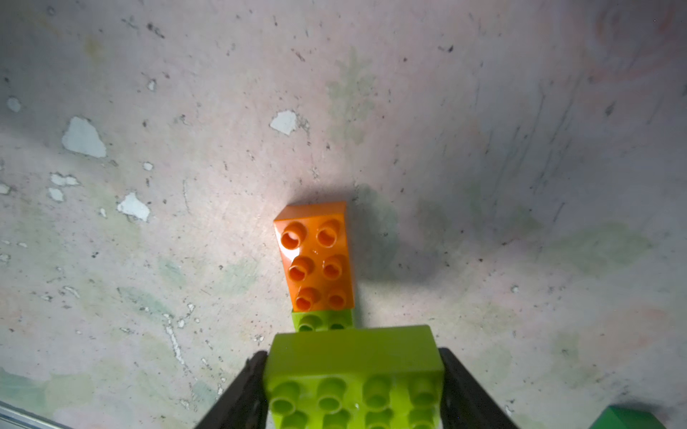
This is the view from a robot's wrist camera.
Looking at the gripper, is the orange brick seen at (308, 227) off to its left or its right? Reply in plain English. Left, I think.
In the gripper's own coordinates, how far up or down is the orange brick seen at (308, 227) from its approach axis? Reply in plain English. Should be 3.9 cm up.
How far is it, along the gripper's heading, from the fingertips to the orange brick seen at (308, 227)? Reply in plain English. Approximately 2.9 cm.
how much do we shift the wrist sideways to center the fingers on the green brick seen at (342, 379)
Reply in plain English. It comes to 0.2 cm to the left.
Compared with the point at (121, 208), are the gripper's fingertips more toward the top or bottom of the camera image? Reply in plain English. The gripper's fingertips are nearer the bottom of the camera image than the point at (121, 208).
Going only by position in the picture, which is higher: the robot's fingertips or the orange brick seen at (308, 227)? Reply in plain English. In the picture, the orange brick seen at (308, 227) appears higher than the robot's fingertips.
